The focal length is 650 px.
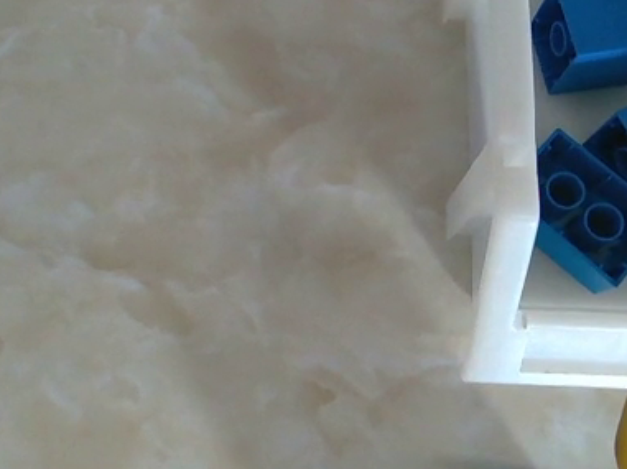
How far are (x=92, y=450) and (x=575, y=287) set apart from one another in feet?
0.588

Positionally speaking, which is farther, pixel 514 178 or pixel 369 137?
pixel 369 137

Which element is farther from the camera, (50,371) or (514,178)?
(50,371)

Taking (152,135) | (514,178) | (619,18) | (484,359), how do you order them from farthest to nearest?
(152,135)
(619,18)
(484,359)
(514,178)

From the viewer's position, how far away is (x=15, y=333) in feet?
0.779

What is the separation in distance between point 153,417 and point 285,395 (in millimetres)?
47

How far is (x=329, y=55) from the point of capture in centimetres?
26.1

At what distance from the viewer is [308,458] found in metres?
0.227

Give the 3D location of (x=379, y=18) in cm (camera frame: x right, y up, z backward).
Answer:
(2.7, 9.0, -26.4)

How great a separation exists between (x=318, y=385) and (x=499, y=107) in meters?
0.116

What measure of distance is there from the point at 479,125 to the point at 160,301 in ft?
0.438

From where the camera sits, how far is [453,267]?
24.1cm

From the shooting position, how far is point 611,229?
22.2 cm

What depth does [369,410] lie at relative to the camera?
23.1 centimetres

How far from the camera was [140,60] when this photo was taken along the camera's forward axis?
26.1 centimetres

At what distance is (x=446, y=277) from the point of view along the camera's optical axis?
0.789 ft

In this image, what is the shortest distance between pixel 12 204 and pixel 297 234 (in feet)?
0.368

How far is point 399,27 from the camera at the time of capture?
0.864 ft

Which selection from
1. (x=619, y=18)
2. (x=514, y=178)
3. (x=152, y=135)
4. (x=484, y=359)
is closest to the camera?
(x=514, y=178)

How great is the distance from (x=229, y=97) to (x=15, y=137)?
0.289 feet

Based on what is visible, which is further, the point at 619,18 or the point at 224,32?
the point at 224,32

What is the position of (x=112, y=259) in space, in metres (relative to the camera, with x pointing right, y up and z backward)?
(-0.076, -0.009, -0.243)

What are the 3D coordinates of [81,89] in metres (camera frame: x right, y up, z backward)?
(-0.095, 0.060, -0.259)
